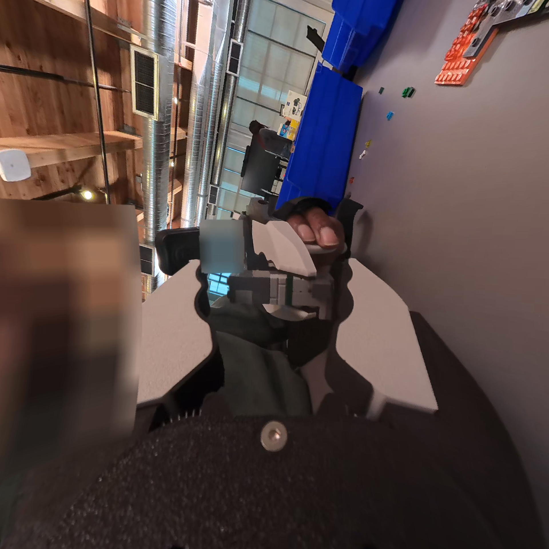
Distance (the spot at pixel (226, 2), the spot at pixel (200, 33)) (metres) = 0.92
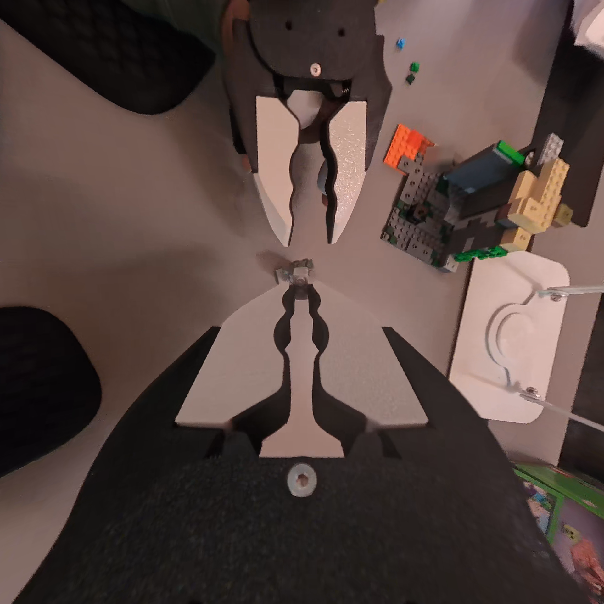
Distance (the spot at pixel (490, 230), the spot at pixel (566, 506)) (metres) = 0.33
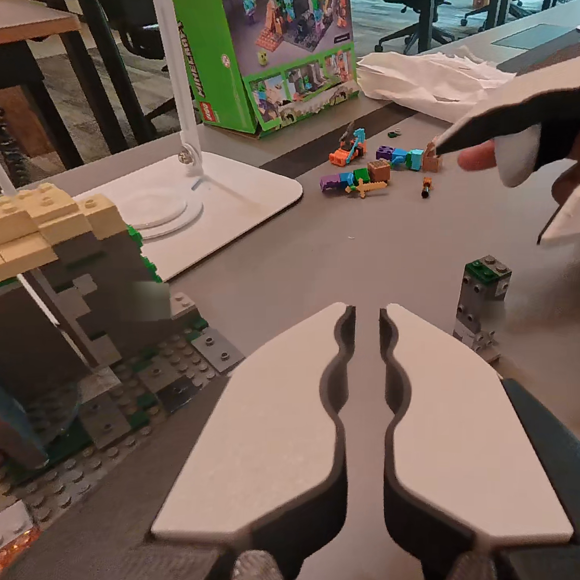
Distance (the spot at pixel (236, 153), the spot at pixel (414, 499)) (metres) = 0.46
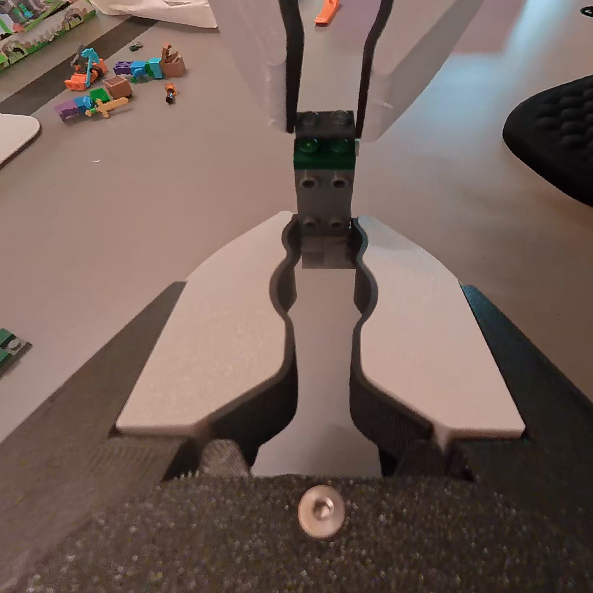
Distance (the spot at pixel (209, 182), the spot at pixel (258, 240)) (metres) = 0.18
